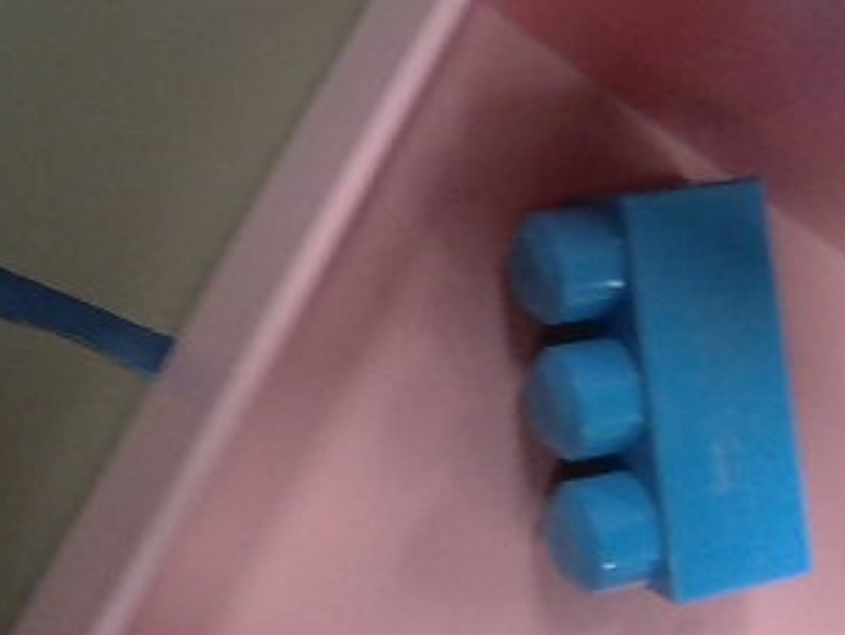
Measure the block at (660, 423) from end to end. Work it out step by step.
Physical span ≈ 9.7 cm
Opposite edges: (630, 197), (684, 599)
Span in pixels = √((684 - 630)² + (599 - 197)²) = 406 px
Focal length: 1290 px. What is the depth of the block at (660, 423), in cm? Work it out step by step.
Depth = focal length × physical span / span in pixels = 1290 × 9.7 / 406 = 30.8 cm
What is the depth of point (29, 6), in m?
0.293
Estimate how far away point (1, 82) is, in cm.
29.2
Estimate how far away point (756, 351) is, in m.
0.313
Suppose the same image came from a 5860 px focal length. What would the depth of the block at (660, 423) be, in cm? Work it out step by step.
Depth = focal length × physical span / span in pixels = 5860 × 9.7 / 406 = 140.0 cm
